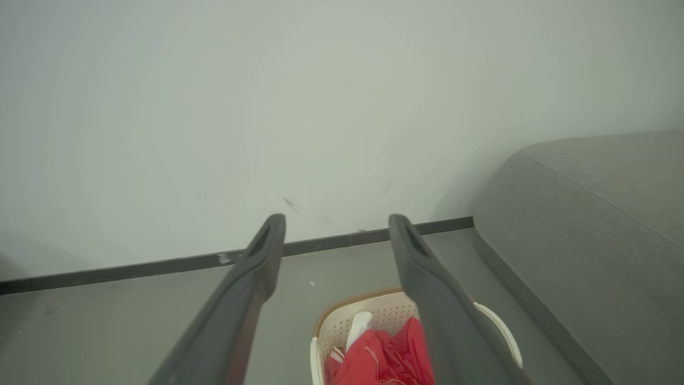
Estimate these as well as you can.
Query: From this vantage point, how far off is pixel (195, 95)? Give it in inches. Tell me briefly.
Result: Pixel (195, 95) has a depth from the camera of 18.9 inches.
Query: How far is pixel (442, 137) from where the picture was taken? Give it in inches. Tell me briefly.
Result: From the lens, pixel (442, 137) is about 25.0 inches away.
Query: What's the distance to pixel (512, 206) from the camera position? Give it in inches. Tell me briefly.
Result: Along the camera's viewing axis, pixel (512, 206) is 21.5 inches out.
